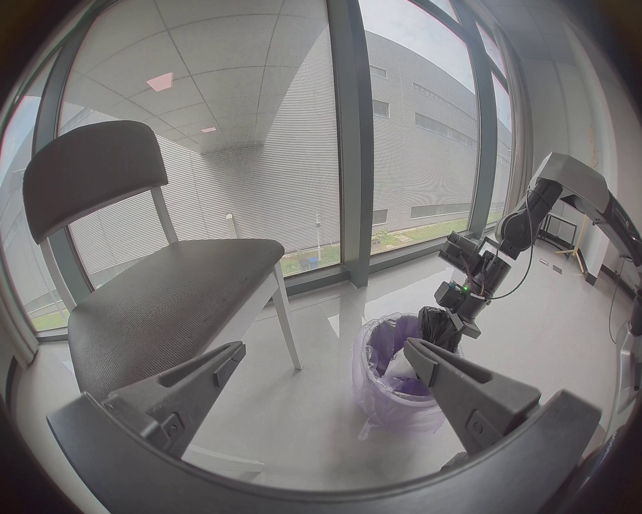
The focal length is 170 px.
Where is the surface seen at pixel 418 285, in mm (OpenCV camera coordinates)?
(518, 146, 841)

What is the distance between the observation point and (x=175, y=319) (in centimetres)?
14.3

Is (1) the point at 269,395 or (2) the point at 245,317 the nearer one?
(2) the point at 245,317

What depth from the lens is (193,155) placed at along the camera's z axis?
1.647ft

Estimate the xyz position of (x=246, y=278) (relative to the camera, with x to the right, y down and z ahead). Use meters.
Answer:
(-0.100, 0.027, 0.222)

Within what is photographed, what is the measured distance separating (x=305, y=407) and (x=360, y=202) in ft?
2.39

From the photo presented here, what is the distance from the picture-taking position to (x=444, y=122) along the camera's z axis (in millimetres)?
813

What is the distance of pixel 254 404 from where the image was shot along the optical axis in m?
0.39

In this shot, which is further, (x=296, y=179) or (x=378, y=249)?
(x=378, y=249)

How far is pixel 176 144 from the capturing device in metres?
0.46

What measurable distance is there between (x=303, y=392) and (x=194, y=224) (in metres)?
0.73

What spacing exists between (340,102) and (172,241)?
81.1 centimetres

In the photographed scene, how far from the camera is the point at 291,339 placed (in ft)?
1.41

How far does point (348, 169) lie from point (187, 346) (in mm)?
755

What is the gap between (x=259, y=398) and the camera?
1.348 ft

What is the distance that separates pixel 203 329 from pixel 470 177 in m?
1.86

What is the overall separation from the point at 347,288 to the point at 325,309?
18.3 centimetres

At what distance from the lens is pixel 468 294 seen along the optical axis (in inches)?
10.41

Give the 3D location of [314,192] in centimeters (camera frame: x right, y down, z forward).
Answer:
(-2.7, -29.2, 74.4)

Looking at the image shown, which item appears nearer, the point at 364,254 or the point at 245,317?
the point at 245,317

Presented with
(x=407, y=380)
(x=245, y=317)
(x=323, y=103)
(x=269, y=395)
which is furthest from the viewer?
(x=323, y=103)

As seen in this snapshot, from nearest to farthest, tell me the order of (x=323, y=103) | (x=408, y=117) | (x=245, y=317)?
1. (x=245, y=317)
2. (x=323, y=103)
3. (x=408, y=117)

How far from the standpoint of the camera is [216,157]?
0.54 m
